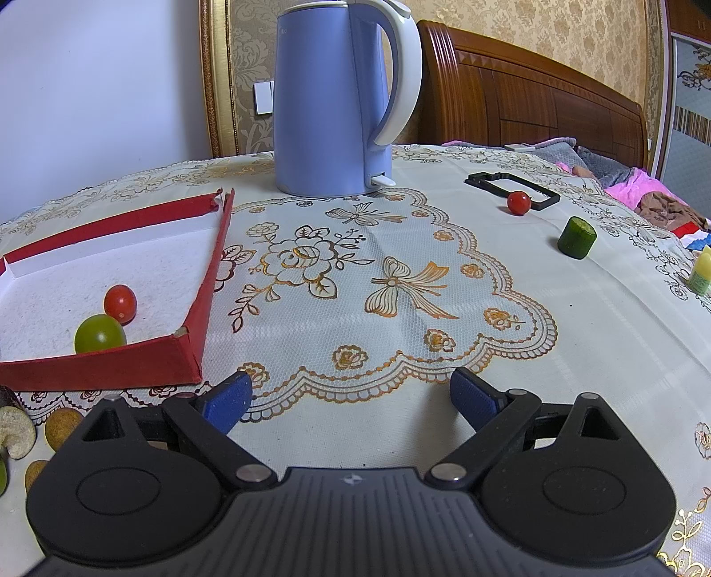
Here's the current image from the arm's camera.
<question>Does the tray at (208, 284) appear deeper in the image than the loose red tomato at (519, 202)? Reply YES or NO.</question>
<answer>NO</answer>
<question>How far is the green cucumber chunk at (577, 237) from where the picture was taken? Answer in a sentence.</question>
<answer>The image puts the green cucumber chunk at (577, 237) at a depth of 25.1 cm.</answer>
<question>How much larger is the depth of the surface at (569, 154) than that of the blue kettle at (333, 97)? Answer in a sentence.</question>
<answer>The surface at (569, 154) sits deeper in the scene than the blue kettle at (333, 97), by 66.0 cm.</answer>
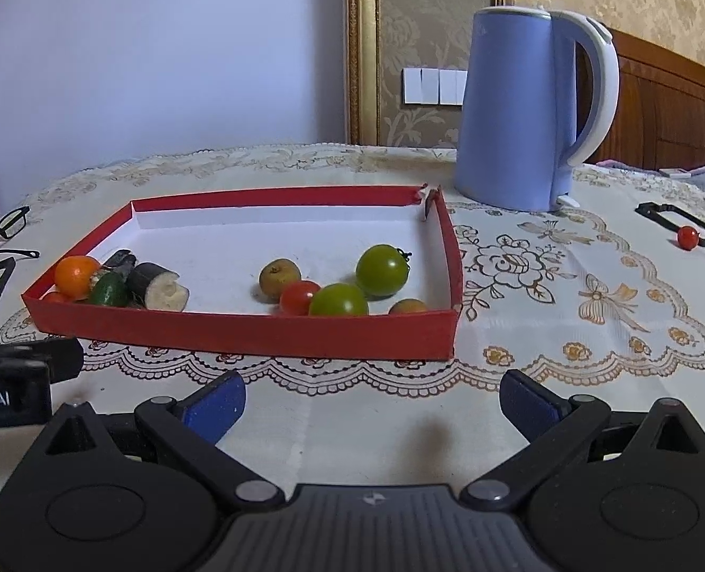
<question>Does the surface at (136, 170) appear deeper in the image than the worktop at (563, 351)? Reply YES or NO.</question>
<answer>YES</answer>
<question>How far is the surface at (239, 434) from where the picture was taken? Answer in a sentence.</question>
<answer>The image puts the surface at (239, 434) at a depth of 17.5 cm.</answer>
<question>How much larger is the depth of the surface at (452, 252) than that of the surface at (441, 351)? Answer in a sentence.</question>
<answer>The surface at (452, 252) sits deeper in the scene than the surface at (441, 351), by 5.1 cm.</answer>
